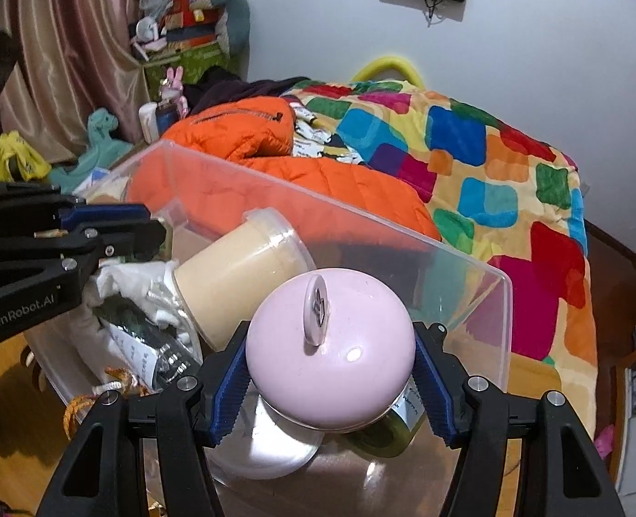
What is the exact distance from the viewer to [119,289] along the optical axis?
0.101 meters

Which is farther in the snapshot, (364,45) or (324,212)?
(364,45)

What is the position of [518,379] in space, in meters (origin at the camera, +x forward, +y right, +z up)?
(0.163, 0.153, -0.094)

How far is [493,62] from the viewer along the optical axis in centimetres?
92.4

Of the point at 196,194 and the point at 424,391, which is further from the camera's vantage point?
the point at 196,194

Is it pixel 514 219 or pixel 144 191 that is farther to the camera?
pixel 514 219

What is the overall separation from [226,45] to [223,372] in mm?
1715

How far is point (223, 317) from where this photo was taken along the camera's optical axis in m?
0.129

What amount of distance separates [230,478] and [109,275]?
0.119 meters

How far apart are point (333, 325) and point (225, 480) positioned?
117mm

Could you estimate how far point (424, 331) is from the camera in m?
0.096

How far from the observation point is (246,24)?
3.738 ft

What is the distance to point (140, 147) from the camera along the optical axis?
2.868ft

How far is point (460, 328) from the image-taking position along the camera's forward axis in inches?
6.20

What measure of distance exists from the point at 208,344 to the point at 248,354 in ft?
0.170

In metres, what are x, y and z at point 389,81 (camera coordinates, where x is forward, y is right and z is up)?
(0.741, 0.216, 0.551)

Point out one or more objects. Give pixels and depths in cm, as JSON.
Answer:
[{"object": "green-labelled bottle", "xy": [142, 338], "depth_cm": 10.2}]

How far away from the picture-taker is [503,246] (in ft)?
1.325
